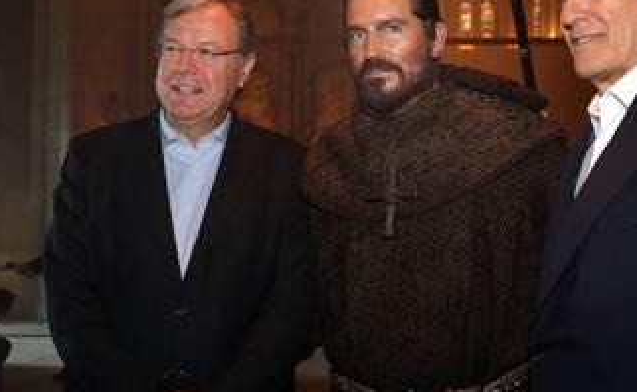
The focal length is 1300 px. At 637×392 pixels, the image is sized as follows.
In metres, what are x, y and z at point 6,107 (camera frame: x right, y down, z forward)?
(-3.51, -0.99, 15.00)

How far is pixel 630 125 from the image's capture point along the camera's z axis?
7.74ft

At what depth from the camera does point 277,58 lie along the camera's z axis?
20.1 m

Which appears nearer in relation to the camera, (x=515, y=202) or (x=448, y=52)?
(x=515, y=202)

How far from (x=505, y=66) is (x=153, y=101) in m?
13.8

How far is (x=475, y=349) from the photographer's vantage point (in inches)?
117

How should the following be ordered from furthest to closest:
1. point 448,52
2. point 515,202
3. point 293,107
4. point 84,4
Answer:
point 448,52 → point 293,107 → point 84,4 → point 515,202

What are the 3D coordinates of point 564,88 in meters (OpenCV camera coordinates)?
(4.59, -2.01, 24.01)

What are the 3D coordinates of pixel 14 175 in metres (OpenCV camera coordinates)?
(-3.46, -0.24, 15.19)

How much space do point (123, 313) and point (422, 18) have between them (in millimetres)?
986

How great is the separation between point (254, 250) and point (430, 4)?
2.32 ft

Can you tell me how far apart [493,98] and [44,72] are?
40.0ft

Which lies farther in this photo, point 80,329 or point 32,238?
point 32,238

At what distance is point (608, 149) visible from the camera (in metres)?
2.38

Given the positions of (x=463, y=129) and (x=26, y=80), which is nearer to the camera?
(x=463, y=129)

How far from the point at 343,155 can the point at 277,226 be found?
9.3 inches

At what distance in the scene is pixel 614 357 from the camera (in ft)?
7.50

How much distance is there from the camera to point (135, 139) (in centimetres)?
321

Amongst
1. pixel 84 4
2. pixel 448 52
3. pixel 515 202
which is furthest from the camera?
pixel 448 52

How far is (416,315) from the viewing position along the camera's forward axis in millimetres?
2969

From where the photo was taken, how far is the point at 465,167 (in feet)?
9.73

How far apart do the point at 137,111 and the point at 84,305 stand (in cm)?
1218

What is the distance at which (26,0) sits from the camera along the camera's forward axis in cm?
1517
